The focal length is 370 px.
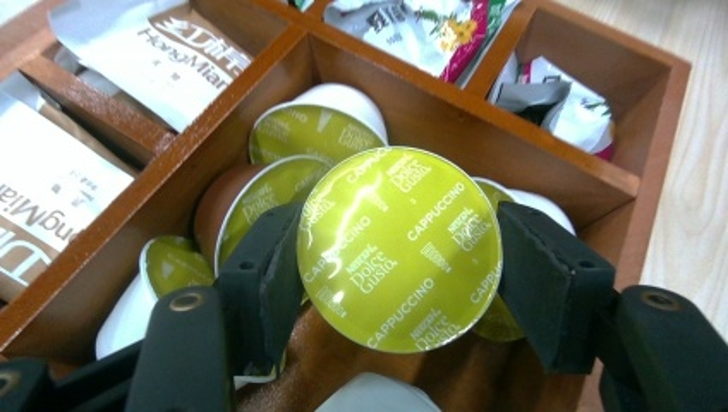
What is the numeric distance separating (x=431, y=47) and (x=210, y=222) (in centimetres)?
10.5

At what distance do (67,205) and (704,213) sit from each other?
255 mm

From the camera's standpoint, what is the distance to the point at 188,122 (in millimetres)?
122

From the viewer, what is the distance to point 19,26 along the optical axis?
0.399 feet

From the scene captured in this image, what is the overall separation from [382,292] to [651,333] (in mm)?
50

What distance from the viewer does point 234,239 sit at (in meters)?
0.09

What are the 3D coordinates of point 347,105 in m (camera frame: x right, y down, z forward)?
(-0.006, -0.034, 0.127)

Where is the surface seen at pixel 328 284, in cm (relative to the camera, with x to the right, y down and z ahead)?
(-0.8, 1.8, 8.8)

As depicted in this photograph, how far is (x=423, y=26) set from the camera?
147 millimetres

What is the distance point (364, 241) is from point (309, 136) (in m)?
0.05

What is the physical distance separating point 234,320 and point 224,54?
0.11m

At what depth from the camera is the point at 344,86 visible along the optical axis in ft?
0.44

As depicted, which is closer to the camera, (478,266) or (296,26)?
(478,266)

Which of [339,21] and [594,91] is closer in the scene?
[339,21]

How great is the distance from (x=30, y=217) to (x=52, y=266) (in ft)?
0.10

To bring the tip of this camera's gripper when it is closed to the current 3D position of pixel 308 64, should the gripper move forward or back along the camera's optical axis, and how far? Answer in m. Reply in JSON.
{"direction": "forward", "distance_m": 0.023}

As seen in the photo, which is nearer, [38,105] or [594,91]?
[38,105]

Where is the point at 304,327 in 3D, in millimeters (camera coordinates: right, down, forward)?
(-22, 44, 136)

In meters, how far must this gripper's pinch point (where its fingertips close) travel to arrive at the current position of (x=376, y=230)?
0.03

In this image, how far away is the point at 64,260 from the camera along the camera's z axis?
90 mm

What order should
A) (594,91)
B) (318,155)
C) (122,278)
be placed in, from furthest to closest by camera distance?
(594,91) → (318,155) → (122,278)

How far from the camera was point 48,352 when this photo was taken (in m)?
0.09

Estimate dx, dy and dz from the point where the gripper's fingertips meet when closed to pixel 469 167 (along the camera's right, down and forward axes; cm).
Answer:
(3.0, -2.2, 2.6)

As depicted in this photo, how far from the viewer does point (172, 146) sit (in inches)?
4.16

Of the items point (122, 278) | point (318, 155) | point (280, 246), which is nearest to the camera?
point (280, 246)

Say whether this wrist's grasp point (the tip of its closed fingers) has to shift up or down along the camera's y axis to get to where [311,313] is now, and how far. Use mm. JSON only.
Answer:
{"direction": "down", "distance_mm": 32}

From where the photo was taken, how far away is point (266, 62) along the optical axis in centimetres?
12.2
